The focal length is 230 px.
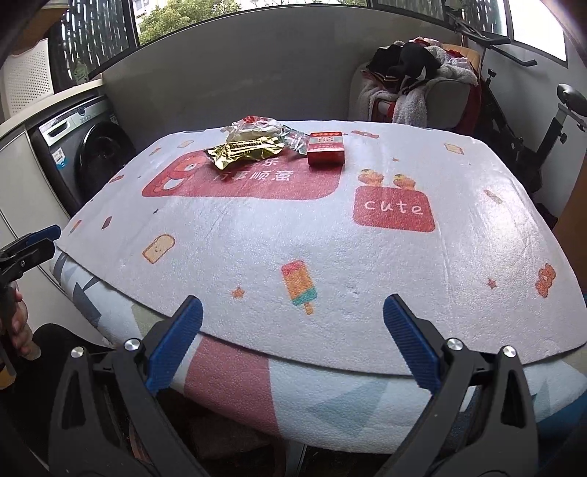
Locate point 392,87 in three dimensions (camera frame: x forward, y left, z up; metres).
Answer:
(0.798, -0.450, 0.673)

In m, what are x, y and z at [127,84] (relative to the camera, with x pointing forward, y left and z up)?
(0.762, 0.897, 0.812)

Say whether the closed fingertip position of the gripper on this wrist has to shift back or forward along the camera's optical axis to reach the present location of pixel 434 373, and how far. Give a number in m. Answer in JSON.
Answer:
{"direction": "back", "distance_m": 0.072}

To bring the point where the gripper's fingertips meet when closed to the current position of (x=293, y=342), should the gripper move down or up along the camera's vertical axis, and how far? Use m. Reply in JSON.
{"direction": "down", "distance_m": 0.042}

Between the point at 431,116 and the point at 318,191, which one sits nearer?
the point at 318,191

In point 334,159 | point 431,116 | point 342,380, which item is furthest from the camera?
point 431,116

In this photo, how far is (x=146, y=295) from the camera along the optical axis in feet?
0.65

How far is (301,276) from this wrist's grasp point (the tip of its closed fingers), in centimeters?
6.4

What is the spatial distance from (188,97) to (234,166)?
97.1 centimetres

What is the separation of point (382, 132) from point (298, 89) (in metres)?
0.89

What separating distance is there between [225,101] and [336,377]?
1.29 meters

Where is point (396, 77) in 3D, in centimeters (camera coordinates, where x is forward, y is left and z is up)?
(71.1, -43.5, 66.4)

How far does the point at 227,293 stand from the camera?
0.19m

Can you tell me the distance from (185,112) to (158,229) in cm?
107.4

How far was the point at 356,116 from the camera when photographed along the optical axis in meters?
1.06

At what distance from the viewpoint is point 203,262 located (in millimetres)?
221

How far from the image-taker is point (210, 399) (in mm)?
130

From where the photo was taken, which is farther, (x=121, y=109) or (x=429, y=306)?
(x=121, y=109)

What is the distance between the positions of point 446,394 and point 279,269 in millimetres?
171

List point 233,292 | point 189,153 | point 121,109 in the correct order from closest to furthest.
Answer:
1. point 233,292
2. point 189,153
3. point 121,109

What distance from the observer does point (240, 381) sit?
0.14m

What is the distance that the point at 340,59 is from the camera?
3.087ft

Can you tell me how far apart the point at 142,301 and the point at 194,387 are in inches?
4.33

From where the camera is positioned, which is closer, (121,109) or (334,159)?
(334,159)

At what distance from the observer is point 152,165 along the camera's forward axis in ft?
1.53

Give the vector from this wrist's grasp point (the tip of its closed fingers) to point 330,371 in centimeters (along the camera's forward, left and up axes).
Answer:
(0.5, -2.4, -5.7)

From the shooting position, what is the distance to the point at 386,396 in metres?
0.11
